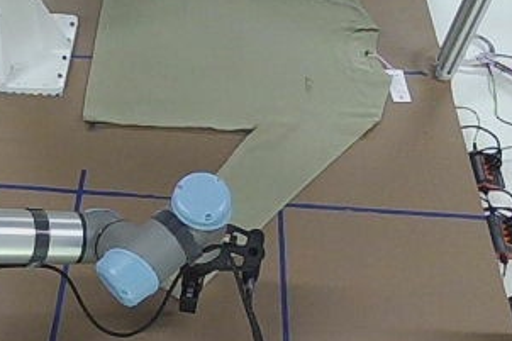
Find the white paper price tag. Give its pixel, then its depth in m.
(399, 89), 1.422 m
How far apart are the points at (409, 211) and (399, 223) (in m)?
0.037
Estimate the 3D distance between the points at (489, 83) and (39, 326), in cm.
126.2
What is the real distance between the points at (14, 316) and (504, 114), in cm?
124.2
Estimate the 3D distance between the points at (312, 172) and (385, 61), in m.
0.407
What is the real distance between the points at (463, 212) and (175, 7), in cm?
84.3
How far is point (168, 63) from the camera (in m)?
1.466
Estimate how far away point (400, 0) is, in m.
1.623
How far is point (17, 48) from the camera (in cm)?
139.9
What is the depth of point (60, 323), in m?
1.088
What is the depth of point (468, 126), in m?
1.482
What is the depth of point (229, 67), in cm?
146.0
